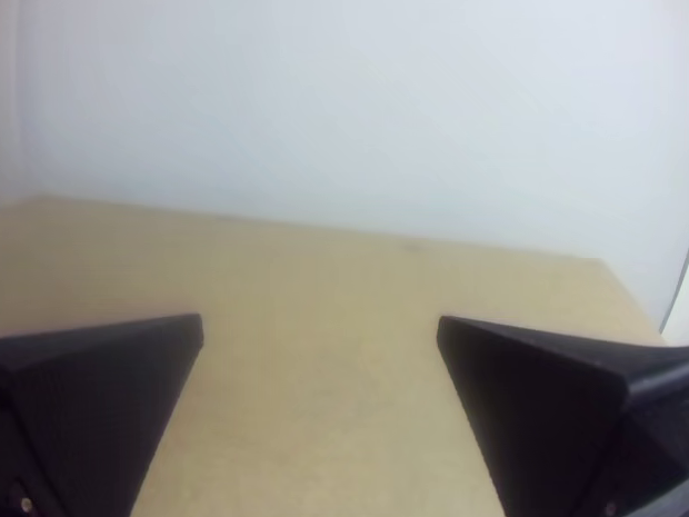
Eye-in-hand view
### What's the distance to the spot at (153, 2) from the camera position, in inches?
23.2 inches

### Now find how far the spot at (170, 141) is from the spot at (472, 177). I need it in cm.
59.8 centimetres

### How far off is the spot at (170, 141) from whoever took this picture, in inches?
27.9 inches

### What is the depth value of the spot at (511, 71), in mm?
527 millimetres

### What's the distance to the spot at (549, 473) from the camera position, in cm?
5.6 centimetres

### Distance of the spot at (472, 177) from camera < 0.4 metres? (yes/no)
No

